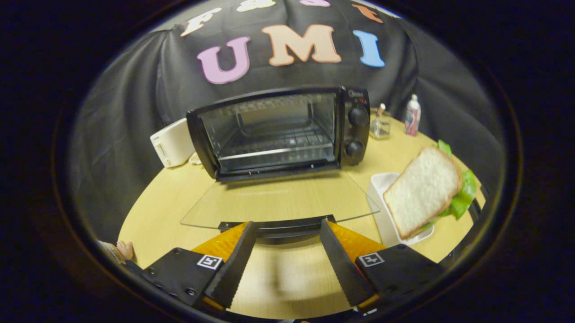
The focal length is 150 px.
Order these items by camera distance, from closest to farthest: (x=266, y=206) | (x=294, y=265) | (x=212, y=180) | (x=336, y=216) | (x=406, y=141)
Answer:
(x=294, y=265) → (x=336, y=216) → (x=266, y=206) → (x=212, y=180) → (x=406, y=141)

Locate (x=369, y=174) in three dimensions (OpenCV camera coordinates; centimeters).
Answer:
(18.1, 1.9, 30.4)

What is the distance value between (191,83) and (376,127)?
0.935 metres

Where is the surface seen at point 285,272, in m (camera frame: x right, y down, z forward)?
(-0.008, 0.157, 0.145)

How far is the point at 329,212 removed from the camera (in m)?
0.230

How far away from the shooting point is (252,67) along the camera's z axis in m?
0.535

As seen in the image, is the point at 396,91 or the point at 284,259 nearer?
the point at 284,259

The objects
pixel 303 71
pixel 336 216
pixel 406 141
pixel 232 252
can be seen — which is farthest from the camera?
pixel 303 71

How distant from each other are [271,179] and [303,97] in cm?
20.5

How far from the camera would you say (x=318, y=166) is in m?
0.304

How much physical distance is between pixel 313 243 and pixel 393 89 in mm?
978

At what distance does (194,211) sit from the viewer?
0.250 m

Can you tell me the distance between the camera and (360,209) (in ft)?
0.745

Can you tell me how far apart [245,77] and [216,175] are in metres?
0.604

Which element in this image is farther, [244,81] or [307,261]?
[244,81]

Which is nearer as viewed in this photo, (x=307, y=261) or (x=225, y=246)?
(x=225, y=246)

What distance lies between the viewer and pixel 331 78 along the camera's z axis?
0.590 metres

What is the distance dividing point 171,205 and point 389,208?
44.5 centimetres

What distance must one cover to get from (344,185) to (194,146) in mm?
315

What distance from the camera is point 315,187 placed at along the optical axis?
290 mm

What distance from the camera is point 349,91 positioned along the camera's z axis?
209 millimetres

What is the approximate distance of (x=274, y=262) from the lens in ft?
0.527

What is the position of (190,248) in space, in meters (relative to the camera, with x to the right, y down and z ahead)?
(-0.173, 0.160, 0.168)
